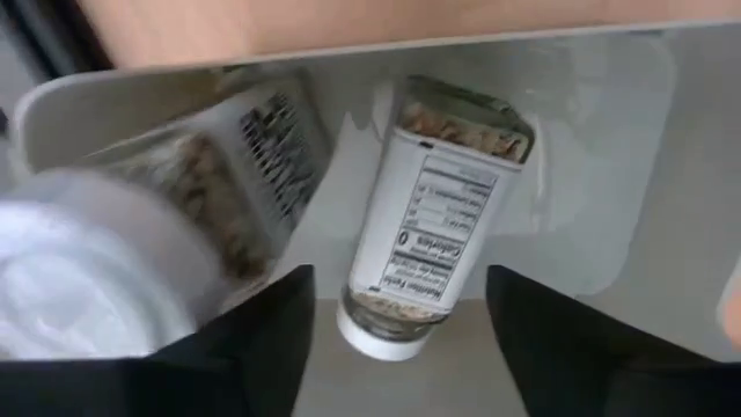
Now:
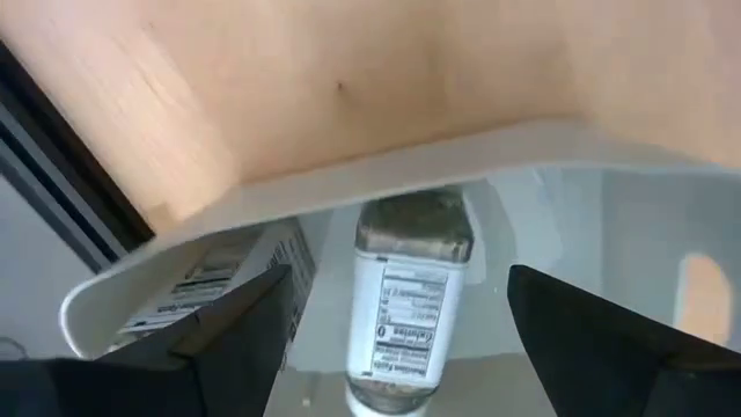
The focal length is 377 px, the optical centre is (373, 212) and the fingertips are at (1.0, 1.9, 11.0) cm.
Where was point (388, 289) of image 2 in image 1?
[424, 184]
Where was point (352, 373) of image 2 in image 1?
[356, 286]
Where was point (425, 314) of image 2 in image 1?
[459, 223]
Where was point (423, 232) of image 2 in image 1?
[477, 121]
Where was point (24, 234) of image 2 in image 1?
out of view
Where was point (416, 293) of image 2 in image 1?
[454, 195]
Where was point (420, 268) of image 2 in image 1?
[468, 163]
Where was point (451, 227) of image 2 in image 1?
[508, 122]
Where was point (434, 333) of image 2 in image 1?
[463, 248]
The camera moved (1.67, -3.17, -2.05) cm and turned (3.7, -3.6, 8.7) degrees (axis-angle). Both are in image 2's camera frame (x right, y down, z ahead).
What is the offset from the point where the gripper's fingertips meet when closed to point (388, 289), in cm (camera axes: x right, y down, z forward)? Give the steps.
In image 1: (424, 184)
Lens distortion: small
Corrected for the turn = (424, 184) rotated by (-3.7, 3.6, -8.7) degrees = (445, 199)
Disparity in y = 199 − 289 = -90 px
Pixels from centre = 199 − 212 = -13 px
Depth = (focal length × move down − pixels from centre × move ahead) / disparity = (377 × (-3.17) − (-13) × (-2.05)) / (-90) = (-1195.09 − 26.65) / (-90) = -1221.74 / (-90) = 13.6 cm
Right of the camera = (x − centre x) × depth / focal length = (388 − 373) × 13.6 / 377 = 0.5 cm
Down from the camera = (y − centre y) × depth / focal length = (289 − 212) × 13.6 / 377 = 2.8 cm
Offset = (right, down, depth) − fingertips = (0.5, 2.8, 13.6) − (1.0, 1.9, 11.0) = (-0.5, 0.9, 2.6) cm
Between the fingers? no
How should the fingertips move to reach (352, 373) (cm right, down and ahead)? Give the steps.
In image 1: (356, 286)
Lens distortion: small
Corrected for the turn = (356, 286) rotated by (-3.7, 3.6, -8.7) degrees = (393, 312)
Disparity in y = 312 − 373 = -61 px
Pixels from centre = 312 − 212 = 100 px
Depth = (focal length × move down − pixels from centre × move ahead) / disparity = (377 × (-3.17) − 100 × (-2.05)) / (-61) = (-1195.09 − (-205)) / (-61) = -990.09 / (-61) = 16.2 cm
Right of the camera = (x − centre x) × depth / focal length = (352 − 373) × 16.2 / 377 = -0.9 cm
Down from the camera = (y − centre y) × depth / focal length = (373 − 212) × 16.2 / 377 = 6.9 cm
Offset = (right, down, depth) − fingertips = (-0.9, 6.9, 16.2) − (1.0, 1.9, 11.0) = (-1.9, 5.0, 5.2) cm
Between the fingers? no
